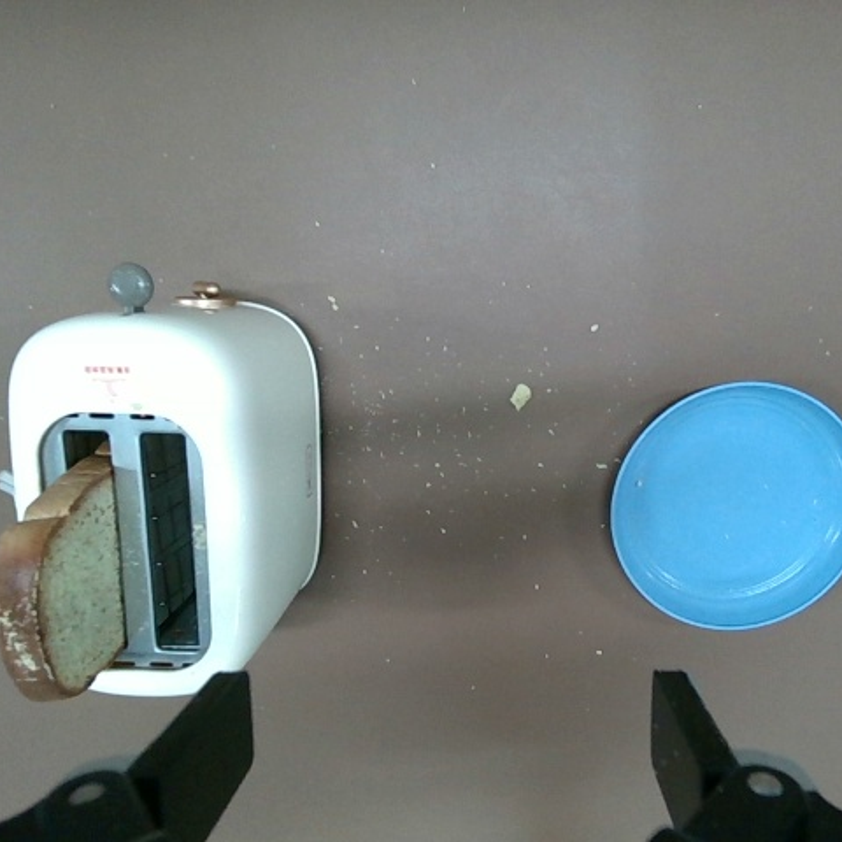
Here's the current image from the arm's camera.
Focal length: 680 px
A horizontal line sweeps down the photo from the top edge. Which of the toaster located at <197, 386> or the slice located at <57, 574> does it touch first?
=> the toaster
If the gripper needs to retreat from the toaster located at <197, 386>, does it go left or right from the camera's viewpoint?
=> right
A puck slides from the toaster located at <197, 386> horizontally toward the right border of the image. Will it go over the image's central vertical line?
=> yes
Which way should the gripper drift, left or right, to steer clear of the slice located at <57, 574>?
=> right
